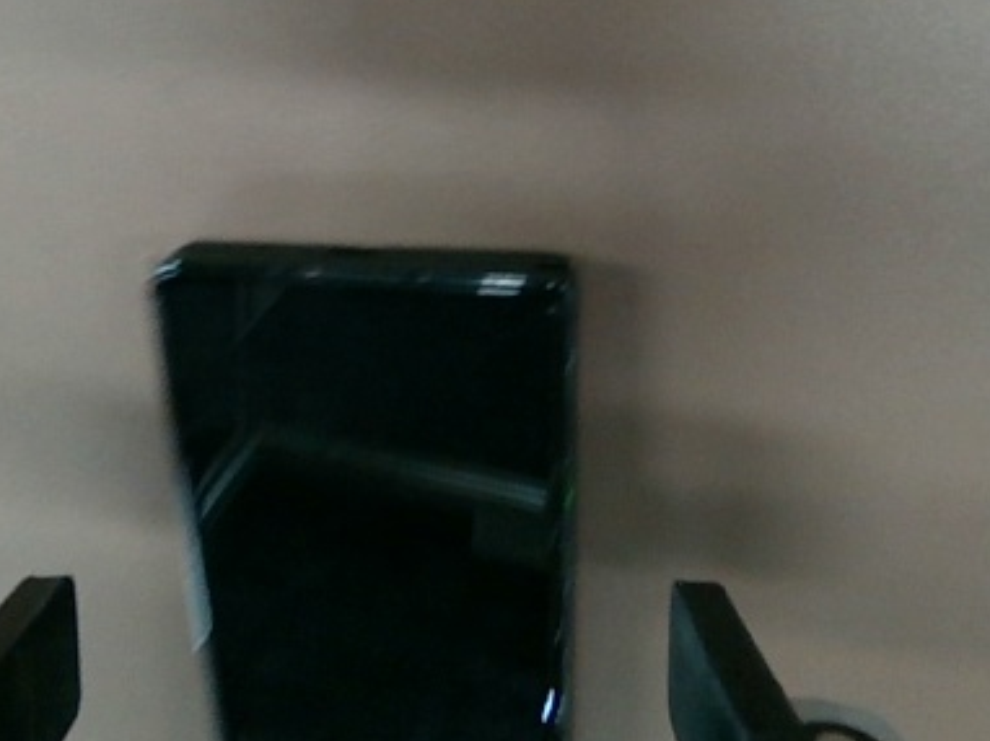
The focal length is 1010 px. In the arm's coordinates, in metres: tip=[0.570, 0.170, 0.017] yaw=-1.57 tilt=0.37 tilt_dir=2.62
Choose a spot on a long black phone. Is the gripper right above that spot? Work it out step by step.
Long black phone: at (374, 522)
Spot straight below the gripper: (389, 559)
Error right in the picture ≈ -0.003 m
Error up in the picture ≈ 0.007 m
Picture right, in the arm's axes = (cos(yaw), sin(yaw)) = (cos(-1.57), sin(-1.57)) = (0.001, -1.000)
Picture up, in the arm's axes = (-sin(yaw), cos(yaw)) = (1.000, 0.001)
Move = error right * picture right + error up * picture up = -0.003 * (0.001, -1.000) + 0.007 * (1.000, 0.001) = (0.007, 0.003) m
New position = tip + move = (0.570, 0.170) + (0.007, 0.003) = (0.577, 0.173) m
Length of the move = sqrt(0.007^2 + 0.003^2) = 0.008 m
Lined up (within 0.02 m)? 0.008 < 0.02, so yes
